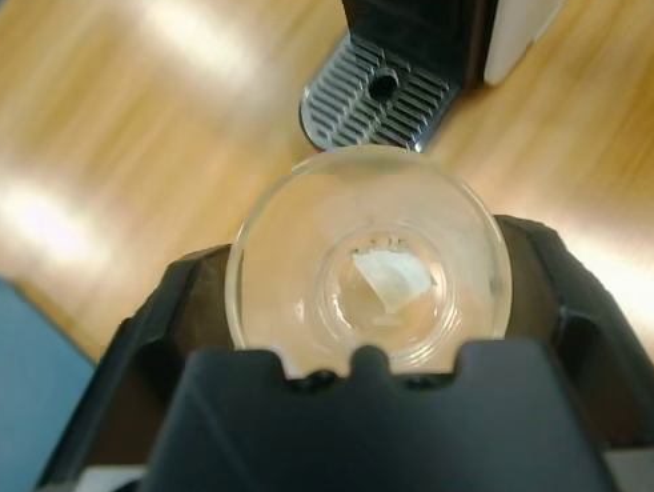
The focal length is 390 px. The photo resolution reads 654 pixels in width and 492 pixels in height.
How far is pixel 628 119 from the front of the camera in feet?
0.737

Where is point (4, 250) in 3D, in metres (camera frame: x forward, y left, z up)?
(0.314, 0.238, -0.003)

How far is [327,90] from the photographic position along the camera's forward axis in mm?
251

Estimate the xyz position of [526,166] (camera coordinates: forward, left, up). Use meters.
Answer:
(0.233, -0.122, 0.049)

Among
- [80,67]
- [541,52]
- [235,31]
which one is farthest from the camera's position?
[80,67]

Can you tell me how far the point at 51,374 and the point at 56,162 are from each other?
0.156 m

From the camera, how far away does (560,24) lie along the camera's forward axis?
24.9cm

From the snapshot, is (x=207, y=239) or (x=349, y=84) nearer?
(x=349, y=84)

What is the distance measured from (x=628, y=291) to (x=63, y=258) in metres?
0.367

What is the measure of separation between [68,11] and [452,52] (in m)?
0.329

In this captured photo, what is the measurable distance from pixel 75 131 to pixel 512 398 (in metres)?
0.364

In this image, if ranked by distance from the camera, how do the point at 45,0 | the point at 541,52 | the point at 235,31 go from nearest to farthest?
the point at 541,52 < the point at 235,31 < the point at 45,0

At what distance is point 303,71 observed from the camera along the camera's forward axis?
0.942 feet

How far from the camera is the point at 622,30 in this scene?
0.782 ft

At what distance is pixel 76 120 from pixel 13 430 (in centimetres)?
22.5

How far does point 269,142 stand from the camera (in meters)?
0.281

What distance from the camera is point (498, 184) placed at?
0.235 meters

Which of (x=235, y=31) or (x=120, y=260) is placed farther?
(x=235, y=31)

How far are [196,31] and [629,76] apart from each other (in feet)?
0.993

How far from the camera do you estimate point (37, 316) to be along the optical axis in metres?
0.290

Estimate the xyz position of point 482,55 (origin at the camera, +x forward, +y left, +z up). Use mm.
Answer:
(221, -88, 108)

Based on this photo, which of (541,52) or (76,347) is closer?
(541,52)

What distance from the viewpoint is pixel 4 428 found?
27.8 cm
